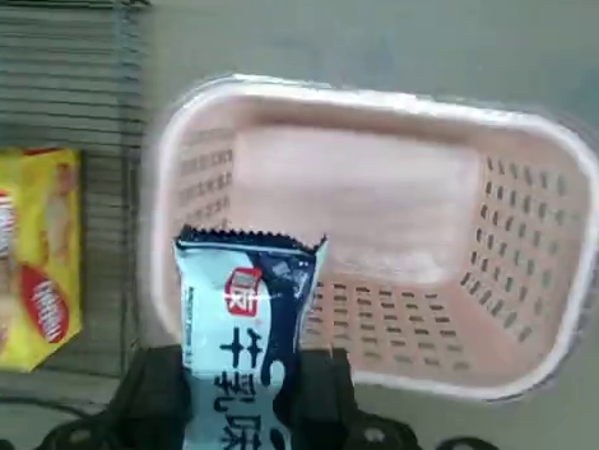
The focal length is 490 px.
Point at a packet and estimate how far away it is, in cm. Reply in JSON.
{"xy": [244, 346], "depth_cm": 11.9}
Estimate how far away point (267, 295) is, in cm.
11.6
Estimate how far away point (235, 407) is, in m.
0.121
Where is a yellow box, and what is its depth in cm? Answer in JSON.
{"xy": [32, 256], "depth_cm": 44.6}
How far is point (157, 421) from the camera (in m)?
0.106
